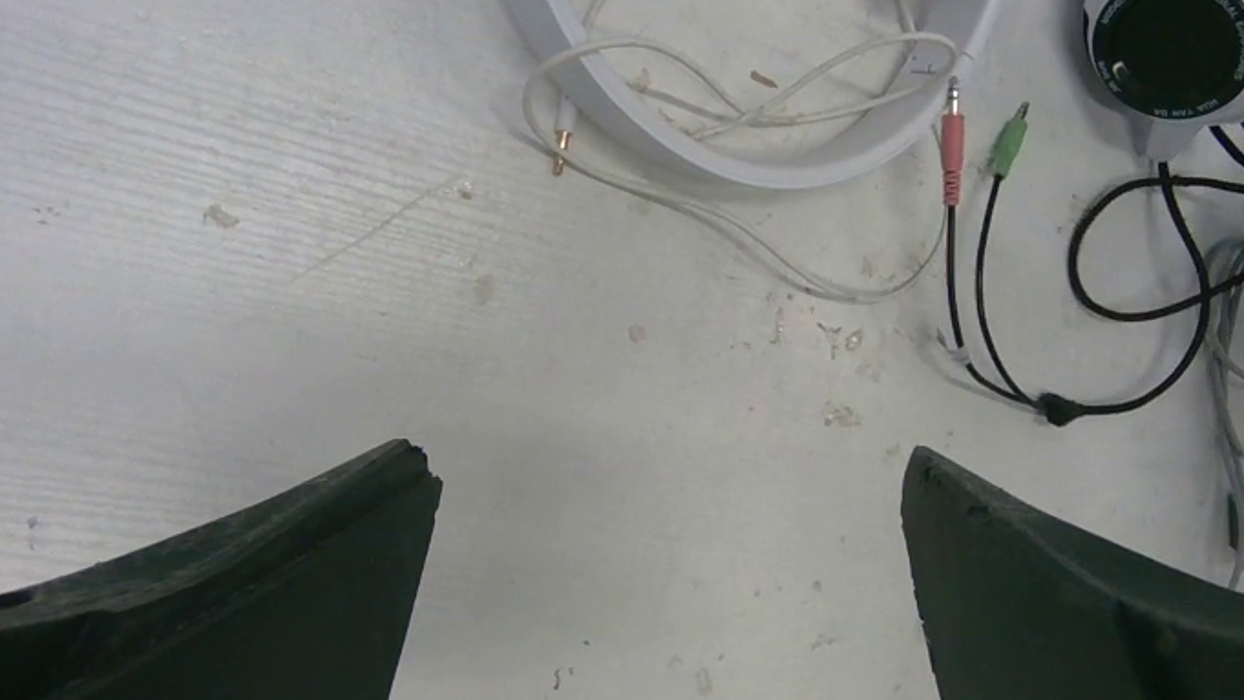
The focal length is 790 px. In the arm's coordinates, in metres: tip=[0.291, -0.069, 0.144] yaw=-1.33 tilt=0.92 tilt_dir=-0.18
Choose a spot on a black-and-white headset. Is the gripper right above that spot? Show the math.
Black-and-white headset: pixel (1232, 2)
Going straight down, the gripper lands at: (488, 391)
Gap right in the picture ≈ 0.274 m
Gap up in the picture ≈ 0.150 m
Picture right, in the arm's axes = (cos(yaw), sin(yaw)) = (cos(-1.33), sin(-1.33)) = (0.238, -0.971)
Picture up, in the arm's axes = (-sin(yaw), cos(yaw)) = (0.971, 0.238)
Move = gap right * picture right + gap up * picture up = 0.274 * (0.238, -0.971) + 0.150 * (0.971, 0.238) = (0.211, -0.230) m
Target = tip + move = (0.291, -0.069) + (0.211, -0.230) = (0.502, -0.299) m
Length of the move = sqrt(0.211^2 + (-0.230)^2) = 0.312 m
Lined up (within 0.02 m)? 0.312 >= 0.02, so no
